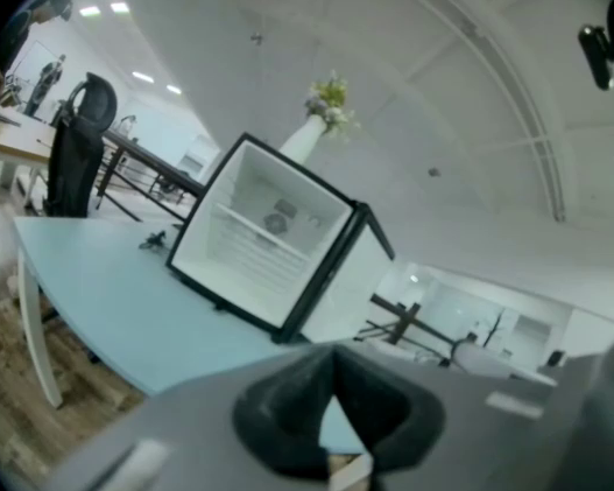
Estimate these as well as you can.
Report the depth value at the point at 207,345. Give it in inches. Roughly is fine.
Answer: 13 in.
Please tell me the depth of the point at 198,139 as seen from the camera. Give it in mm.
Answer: 3912 mm from the camera.
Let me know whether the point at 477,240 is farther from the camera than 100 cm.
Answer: Yes
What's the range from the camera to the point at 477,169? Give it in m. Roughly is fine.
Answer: Roughly 1.79 m.
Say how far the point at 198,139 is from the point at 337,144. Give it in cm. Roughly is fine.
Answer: Just about 349 cm.
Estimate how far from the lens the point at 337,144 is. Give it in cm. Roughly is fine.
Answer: It's roughly 344 cm from the lens.
